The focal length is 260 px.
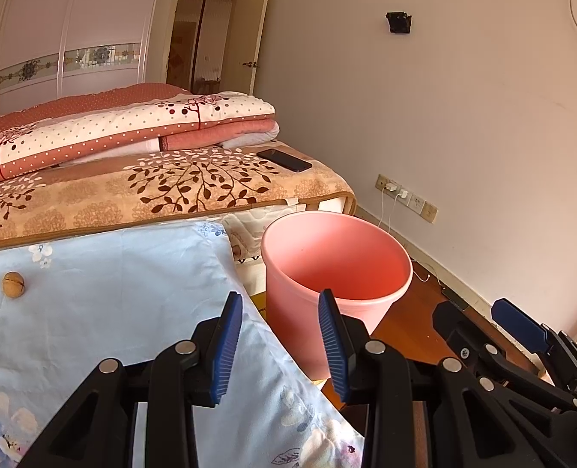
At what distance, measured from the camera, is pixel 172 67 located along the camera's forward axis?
2.70m

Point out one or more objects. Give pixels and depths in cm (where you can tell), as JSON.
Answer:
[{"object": "folded quilt", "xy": [108, 137], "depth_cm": 52.2}, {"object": "phone", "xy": [284, 160], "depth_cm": 70.7}, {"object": "bed", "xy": [150, 196], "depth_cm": 47.2}, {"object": "wardrobe", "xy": [73, 34]}, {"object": "blue flowered sheet", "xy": [108, 312], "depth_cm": 24.3}]

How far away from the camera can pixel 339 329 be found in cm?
9.1

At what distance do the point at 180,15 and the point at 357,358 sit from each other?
386.6 centimetres

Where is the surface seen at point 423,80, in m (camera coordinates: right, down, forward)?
(0.721, -0.805, 1.083)

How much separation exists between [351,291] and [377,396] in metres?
0.44

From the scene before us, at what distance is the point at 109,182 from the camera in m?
0.47

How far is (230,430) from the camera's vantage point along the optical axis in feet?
0.56

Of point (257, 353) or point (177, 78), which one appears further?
point (177, 78)

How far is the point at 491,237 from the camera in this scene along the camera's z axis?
0.98 metres

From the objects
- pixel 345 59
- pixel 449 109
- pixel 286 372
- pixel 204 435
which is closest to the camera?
pixel 204 435

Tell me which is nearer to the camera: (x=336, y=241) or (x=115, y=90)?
(x=336, y=241)

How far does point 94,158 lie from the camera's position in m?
0.54

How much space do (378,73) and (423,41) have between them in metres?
0.37

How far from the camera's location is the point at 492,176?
929 millimetres

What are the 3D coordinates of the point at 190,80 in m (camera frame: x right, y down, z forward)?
(-1.303, -2.063, 2.934)

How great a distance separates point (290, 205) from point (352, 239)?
7.85 inches

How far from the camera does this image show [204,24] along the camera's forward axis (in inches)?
100.15
